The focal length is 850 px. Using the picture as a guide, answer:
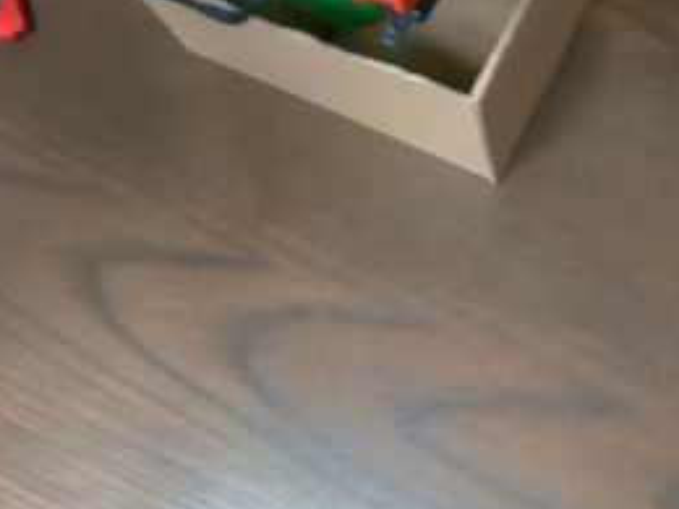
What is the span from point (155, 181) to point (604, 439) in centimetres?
27.5

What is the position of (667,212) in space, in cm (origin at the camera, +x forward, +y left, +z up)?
(40.8, -16.4, 2.2)

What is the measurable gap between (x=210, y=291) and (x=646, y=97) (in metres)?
0.25

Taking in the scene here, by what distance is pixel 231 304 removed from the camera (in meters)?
0.45

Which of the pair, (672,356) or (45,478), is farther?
(45,478)

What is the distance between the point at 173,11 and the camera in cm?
43.7

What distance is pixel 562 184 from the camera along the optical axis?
1.396 ft

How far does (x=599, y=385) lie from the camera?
1.296 ft

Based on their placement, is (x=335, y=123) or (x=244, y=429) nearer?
(x=244, y=429)

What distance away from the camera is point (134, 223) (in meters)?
0.48

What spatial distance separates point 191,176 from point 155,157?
25 mm

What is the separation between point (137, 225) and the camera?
48.0 cm

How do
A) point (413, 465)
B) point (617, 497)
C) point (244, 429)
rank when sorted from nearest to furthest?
point (617, 497)
point (413, 465)
point (244, 429)

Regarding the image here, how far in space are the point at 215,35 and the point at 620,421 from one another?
0.897 feet

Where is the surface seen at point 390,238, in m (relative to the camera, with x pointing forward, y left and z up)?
(0.441, -0.028, 0.008)

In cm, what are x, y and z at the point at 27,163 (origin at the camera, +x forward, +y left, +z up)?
(50.7, 17.0, 4.9)

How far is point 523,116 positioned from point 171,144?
193mm

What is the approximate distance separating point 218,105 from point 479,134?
17.0 cm

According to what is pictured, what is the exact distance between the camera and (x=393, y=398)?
419 millimetres

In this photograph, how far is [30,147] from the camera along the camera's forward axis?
20.03 inches

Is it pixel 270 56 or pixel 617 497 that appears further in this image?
pixel 270 56

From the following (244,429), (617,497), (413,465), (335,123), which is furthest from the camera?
(335,123)

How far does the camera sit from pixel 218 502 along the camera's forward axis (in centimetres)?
42.9
